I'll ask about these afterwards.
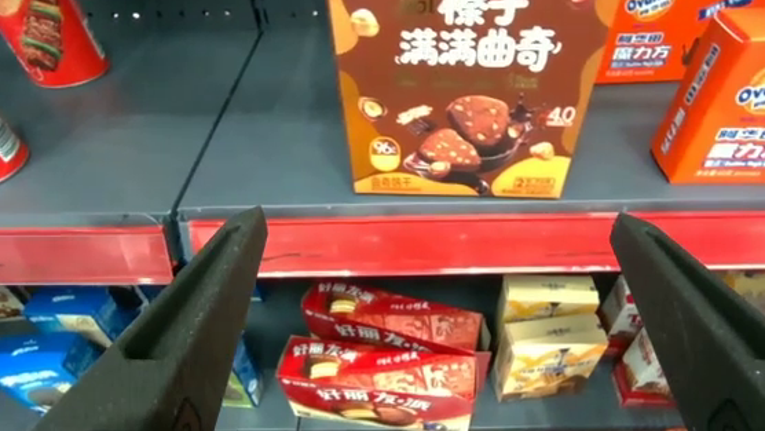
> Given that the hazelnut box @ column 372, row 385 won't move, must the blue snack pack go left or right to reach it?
Right.
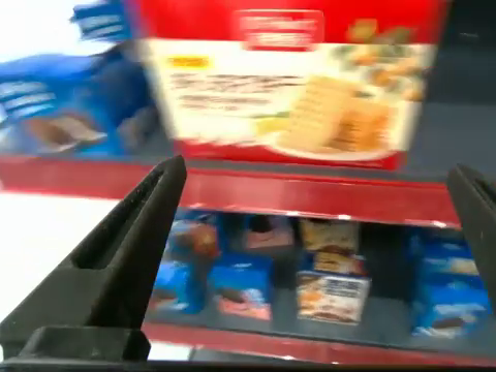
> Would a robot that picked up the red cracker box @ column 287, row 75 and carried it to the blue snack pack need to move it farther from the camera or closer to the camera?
Farther.
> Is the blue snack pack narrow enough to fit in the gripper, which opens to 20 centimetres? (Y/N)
Y.
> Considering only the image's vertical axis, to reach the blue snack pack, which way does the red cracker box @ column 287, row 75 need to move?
Down.
